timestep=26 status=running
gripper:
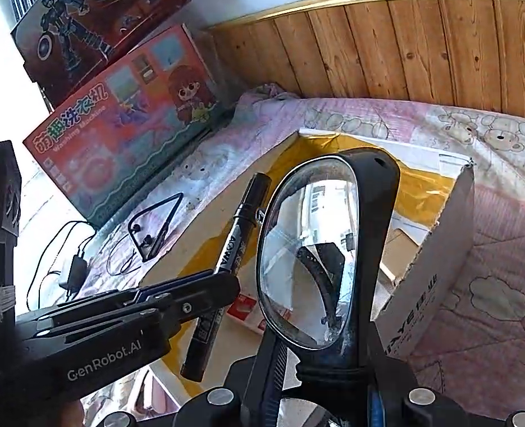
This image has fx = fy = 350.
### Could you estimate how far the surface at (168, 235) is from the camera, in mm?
Roughly 590 mm.

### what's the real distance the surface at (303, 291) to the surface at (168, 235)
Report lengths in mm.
Estimated: 520 mm.

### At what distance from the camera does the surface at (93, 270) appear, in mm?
The depth is 628 mm.

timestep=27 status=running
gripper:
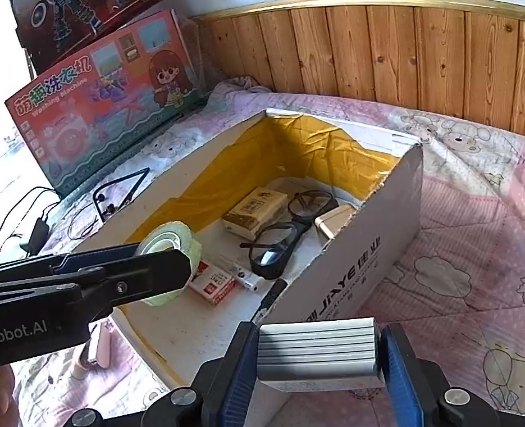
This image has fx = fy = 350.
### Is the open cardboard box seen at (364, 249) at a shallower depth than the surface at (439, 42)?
Yes

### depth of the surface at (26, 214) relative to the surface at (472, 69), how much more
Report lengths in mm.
Around 271 mm, I think.

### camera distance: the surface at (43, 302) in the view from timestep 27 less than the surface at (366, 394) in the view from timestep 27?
Yes

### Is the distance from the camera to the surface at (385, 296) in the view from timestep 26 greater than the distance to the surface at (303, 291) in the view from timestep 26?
Yes

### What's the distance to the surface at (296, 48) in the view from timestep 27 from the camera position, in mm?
Depth: 700 mm.

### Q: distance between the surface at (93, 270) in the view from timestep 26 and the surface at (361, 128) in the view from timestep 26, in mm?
The distance is about 578 mm.

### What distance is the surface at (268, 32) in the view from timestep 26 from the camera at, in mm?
Looks like 706 mm.

